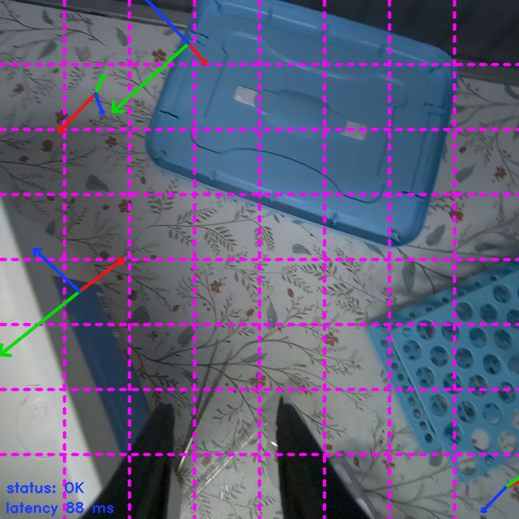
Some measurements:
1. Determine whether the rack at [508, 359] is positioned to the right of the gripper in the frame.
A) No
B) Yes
B)
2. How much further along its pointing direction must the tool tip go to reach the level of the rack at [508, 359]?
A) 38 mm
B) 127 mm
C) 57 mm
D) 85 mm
B)
